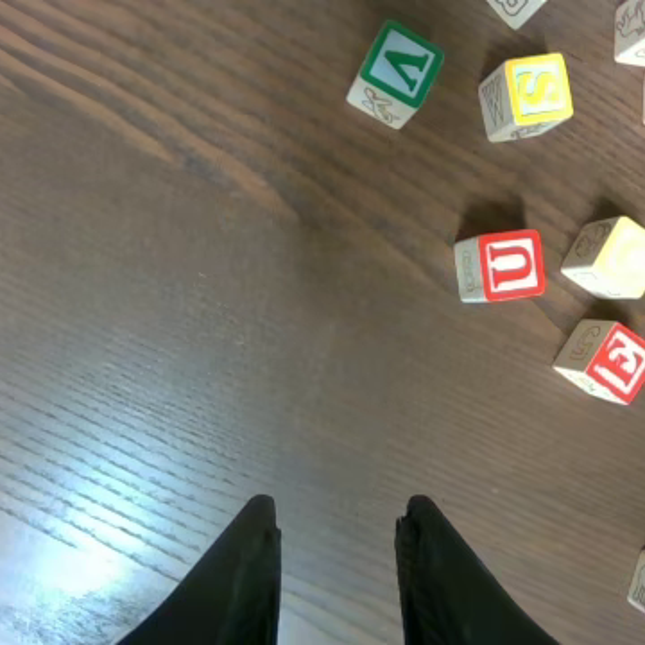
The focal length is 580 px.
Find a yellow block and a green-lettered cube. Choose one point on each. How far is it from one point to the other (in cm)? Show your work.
Yellow block: at (538, 72), depth ≈ 26.3 cm
Green-lettered cube: at (395, 79), depth ≈ 25.3 cm
Offset across the image ≈ 6.7 cm
Depth offset = 26.3 - 25.3 = 1.0 cm
Total distance = sqrt(offset across the image^2 + depth offset^2) = sqrt(6.7^2 + 1.0^2) = 6.8 cm
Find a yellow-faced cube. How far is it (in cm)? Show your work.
Location: (613, 258)
Edge pixels: (593, 294), (636, 224)
Span in pixels = sqrt((636 - 593)^2 + (294 - 224)^2) = 82 px
Actual span ≈ 3.9 cm
Distance = focal length * actual span / span in pixels = 580 * 3.9 / 82 = 27.6 cm
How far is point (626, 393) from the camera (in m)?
0.275
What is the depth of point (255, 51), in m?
0.274
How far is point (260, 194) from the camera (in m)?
0.276
